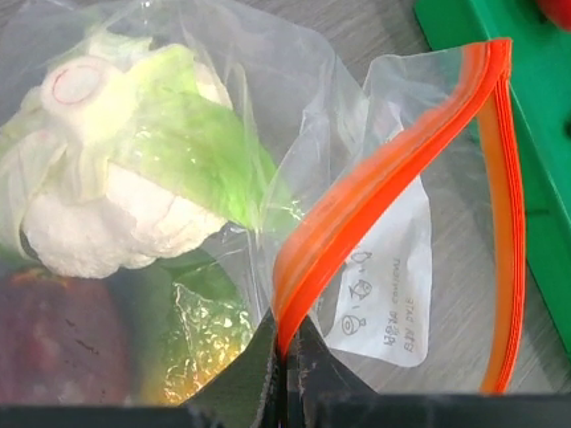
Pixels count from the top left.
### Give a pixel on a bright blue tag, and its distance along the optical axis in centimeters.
I can't find the bright blue tag in this picture.

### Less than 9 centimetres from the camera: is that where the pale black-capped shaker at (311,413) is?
I don't see the pale black-capped shaker anywhere in the frame.

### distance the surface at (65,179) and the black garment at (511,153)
I can't answer that: there isn't a black garment in the photo.

